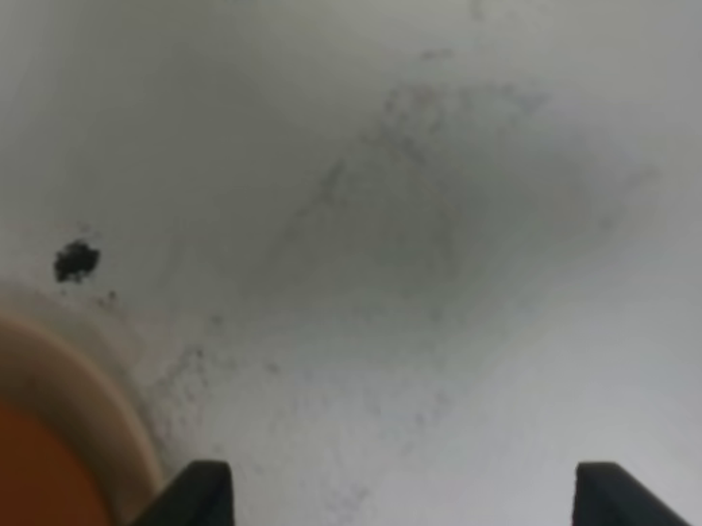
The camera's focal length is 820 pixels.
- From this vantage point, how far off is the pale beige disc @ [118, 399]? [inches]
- 8.5 in
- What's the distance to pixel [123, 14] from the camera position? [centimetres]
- 21.1 cm
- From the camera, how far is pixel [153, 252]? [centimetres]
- 21.1 cm
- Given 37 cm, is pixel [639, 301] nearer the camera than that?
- yes
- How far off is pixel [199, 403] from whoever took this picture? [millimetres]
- 210 mm
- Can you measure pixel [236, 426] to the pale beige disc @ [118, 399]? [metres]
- 0.032 m
